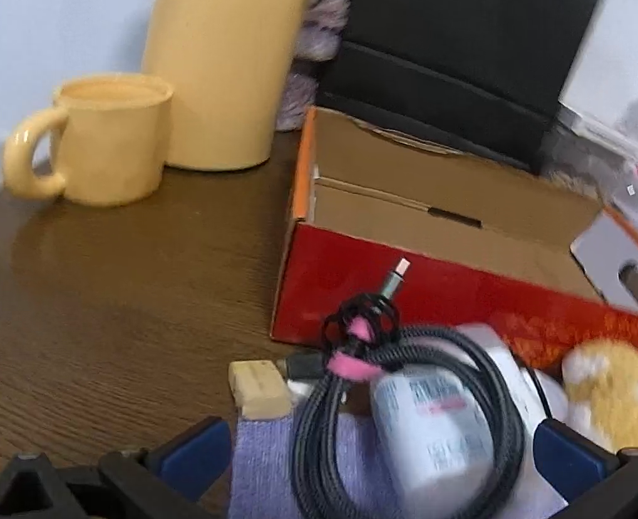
Give the depth of point <418, 105> relative to the camera. (in inches)
20

When you look at this photo, can you tell me which of the two, point <66, 293> or point <431, 365>, is positioned farther away from the camera that took it?
point <66, 293>

Compute the depth of point <610, 10> in camera coordinates. (in inches)
19

